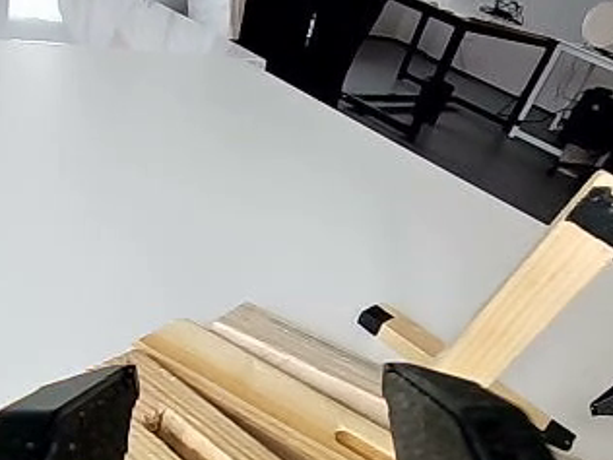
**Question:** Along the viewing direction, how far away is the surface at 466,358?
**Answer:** 25.7 cm

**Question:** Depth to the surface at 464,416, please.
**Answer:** 7.2 cm

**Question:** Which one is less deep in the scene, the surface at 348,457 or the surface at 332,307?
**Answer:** the surface at 348,457

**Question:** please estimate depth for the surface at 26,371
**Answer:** 23.6 cm

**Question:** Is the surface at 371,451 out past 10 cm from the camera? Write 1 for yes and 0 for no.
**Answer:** 1

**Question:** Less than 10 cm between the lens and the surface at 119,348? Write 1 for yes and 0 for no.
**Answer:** 0

